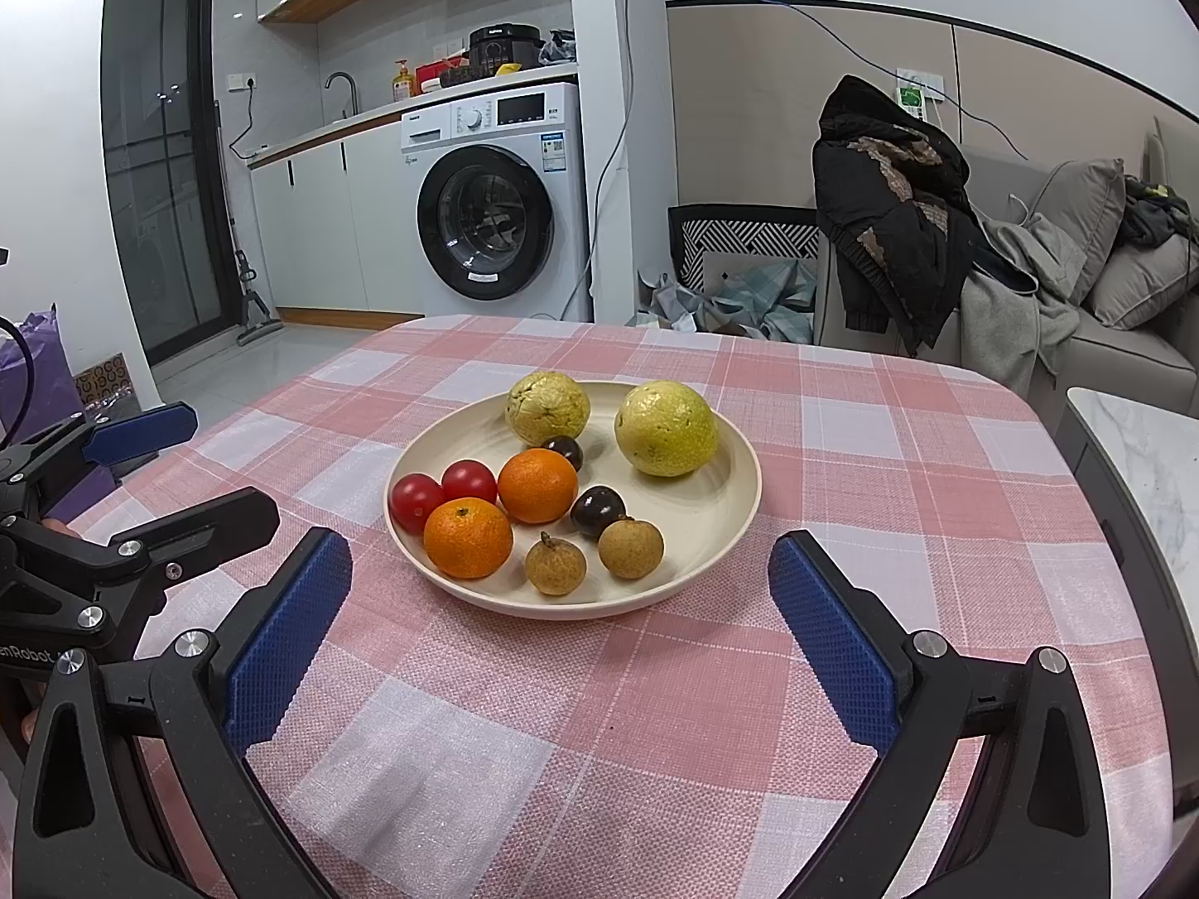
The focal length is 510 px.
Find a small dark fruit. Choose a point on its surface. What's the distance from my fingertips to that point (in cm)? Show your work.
Where the fingertips would meet: at (564, 533), depth ≈ 12.9 cm
Small dark fruit: at (599, 504), depth ≈ 24.5 cm
Forward = object depth - fingertip depth = 24.5 - 12.9 = 11.6 cm
Right of the fingertips ≈ 1.8 cm
Down from the fingertips ≈ 1.8 cm
Distance = √(forward² + right² + down²) = √(11.6² + 1.8² + 1.8²) = 11.9 cm
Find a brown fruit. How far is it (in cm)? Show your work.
Pixel: (630, 545)
Opposite edges: (598, 541), (663, 557)
Apparent size = √((663 - 598)² + (557 - 541)²) = 67 px
True size ≈ 3.0 cm
Depth = focal length × true size / apparent size = 510 × 3.0 / 67 = 22.8 cm
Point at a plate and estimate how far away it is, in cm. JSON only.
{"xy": [700, 511], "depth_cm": 26.0}
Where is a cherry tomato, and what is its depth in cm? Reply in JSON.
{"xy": [414, 497], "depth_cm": 24.3}
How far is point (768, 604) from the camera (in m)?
0.201
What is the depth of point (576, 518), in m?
0.248
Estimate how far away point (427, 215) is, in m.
1.576
